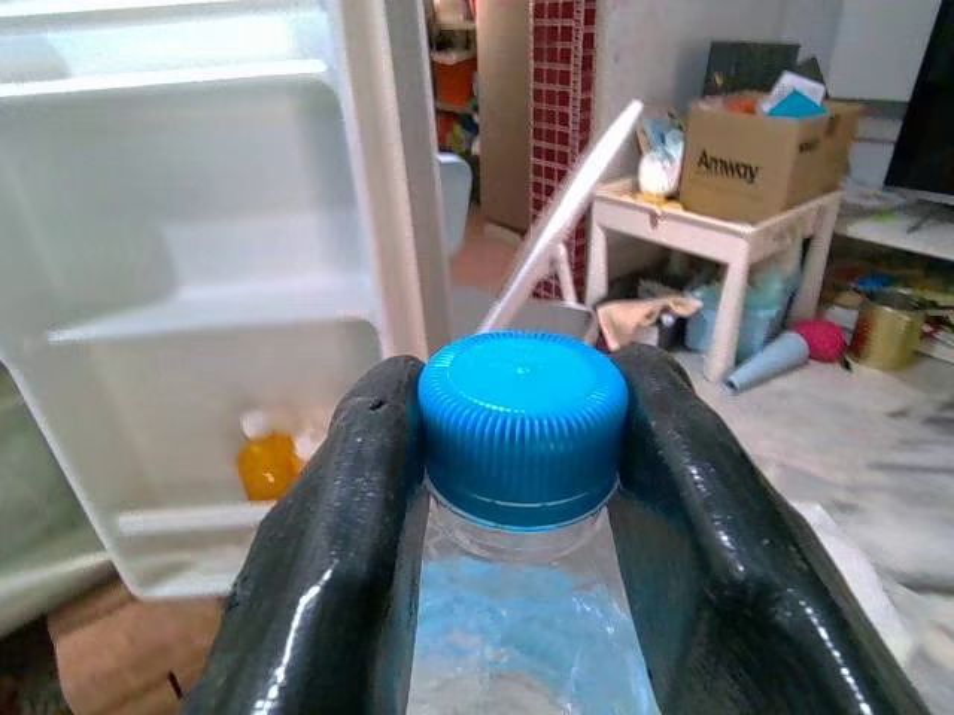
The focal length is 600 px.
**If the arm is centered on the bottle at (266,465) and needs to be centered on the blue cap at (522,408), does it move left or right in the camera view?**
right

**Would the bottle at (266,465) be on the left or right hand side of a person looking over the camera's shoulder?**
left

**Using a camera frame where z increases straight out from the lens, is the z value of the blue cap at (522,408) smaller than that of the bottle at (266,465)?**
yes

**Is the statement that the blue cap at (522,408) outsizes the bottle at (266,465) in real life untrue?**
yes

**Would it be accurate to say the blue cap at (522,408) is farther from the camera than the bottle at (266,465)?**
no

